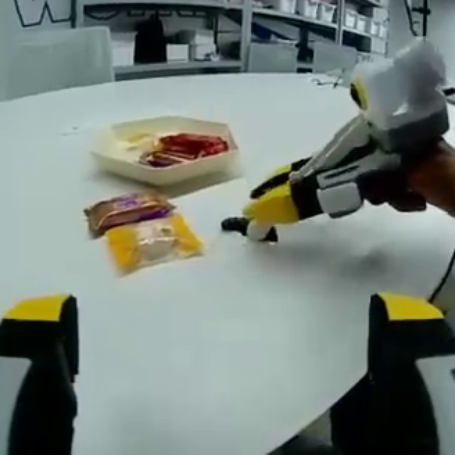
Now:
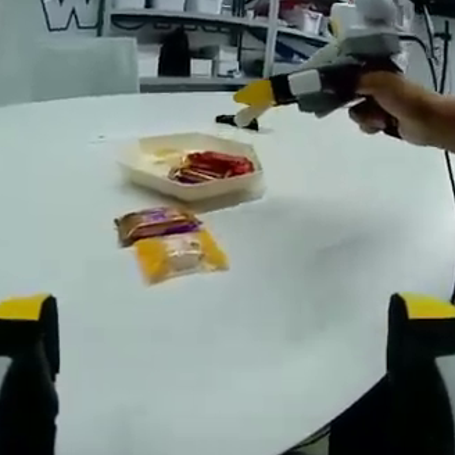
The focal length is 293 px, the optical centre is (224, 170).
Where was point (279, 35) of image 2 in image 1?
[254, 16]
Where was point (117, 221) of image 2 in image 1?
[87, 211]
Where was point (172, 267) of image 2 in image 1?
[144, 255]
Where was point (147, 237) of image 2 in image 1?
[118, 226]
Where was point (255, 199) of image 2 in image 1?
[231, 178]
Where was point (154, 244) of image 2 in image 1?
[125, 233]
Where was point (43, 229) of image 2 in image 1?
[16, 226]
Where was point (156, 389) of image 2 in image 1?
[131, 385]
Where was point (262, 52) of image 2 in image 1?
[239, 33]
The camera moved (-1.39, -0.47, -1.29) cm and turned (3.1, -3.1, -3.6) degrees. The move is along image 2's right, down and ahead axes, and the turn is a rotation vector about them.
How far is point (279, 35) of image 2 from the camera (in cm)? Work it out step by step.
Match in image 1: (254, 16)
Lens distortion: too large to triangulate
Estimated depth ≈ 294.7 cm
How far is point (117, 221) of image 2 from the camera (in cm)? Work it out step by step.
Match in image 1: (87, 211)
Lens distortion: too large to triangulate
Estimated depth ≈ 29.6 cm
